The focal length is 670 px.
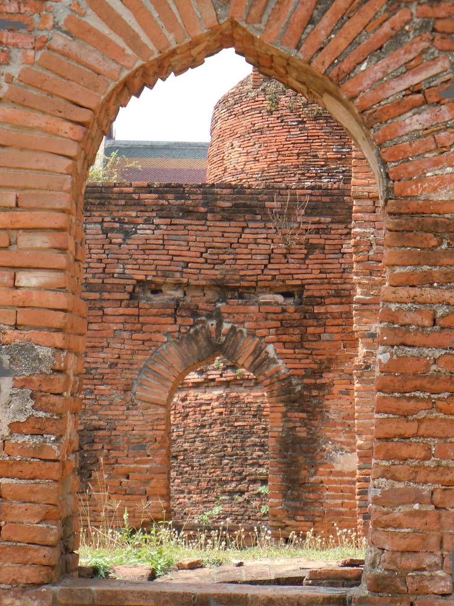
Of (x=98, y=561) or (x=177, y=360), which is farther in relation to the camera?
(x=177, y=360)

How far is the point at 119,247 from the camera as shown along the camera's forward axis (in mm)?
8125

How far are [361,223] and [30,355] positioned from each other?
196 inches

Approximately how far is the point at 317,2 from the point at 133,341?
5.39 metres

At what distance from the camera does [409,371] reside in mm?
3089

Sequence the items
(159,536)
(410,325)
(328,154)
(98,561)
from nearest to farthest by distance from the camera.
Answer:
(410,325), (98,561), (159,536), (328,154)

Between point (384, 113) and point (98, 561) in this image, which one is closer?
point (384, 113)

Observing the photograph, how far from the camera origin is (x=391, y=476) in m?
3.05

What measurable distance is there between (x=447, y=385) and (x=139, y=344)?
210 inches

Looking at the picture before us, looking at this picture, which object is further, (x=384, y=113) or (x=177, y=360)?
(x=177, y=360)

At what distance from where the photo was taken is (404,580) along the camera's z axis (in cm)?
300

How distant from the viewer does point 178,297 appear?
26.9 feet

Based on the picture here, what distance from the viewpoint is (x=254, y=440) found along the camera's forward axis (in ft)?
33.4

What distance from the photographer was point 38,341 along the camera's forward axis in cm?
313

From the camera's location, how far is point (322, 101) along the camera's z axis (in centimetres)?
378

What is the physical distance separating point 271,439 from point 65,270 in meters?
5.37

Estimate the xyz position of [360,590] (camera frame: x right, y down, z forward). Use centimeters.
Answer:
(62, 134, 311)

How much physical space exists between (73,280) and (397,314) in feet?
5.23

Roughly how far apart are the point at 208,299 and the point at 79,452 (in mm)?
2389

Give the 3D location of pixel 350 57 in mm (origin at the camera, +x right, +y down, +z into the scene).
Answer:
(596, -1185, 3200)

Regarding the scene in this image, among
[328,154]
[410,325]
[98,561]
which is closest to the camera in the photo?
[410,325]

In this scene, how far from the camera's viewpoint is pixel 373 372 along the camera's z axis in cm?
738

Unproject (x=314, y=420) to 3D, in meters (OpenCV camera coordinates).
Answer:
(1.04, 1.40, 7.96)
